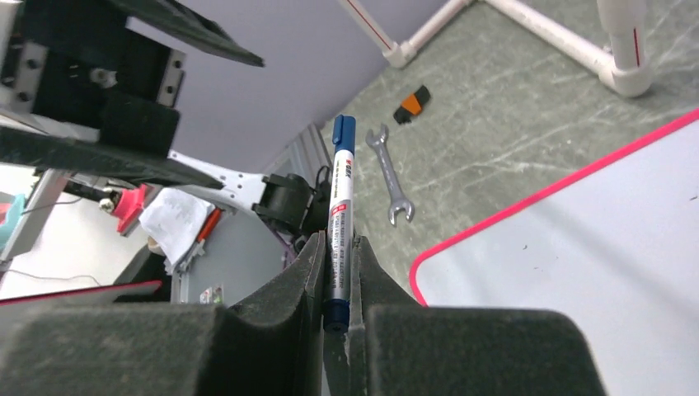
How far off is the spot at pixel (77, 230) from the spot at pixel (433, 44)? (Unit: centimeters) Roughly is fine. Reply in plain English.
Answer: Straight line: 299 cm.
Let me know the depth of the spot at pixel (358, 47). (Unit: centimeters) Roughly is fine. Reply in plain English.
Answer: Close to 74 cm.
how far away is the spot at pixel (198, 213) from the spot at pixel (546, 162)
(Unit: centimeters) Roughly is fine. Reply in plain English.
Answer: Close to 89 cm.
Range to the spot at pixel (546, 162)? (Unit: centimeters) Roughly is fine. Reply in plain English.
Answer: Roughly 45 cm.
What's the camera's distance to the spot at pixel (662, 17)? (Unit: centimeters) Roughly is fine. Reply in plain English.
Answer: Depth: 43 cm.
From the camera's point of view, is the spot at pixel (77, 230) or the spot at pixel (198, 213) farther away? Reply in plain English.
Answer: The spot at pixel (77, 230), it's more distant.
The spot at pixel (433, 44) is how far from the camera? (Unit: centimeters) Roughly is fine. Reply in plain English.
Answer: It's 68 cm away.
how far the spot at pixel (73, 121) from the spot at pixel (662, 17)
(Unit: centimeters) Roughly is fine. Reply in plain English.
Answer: approx 62 cm
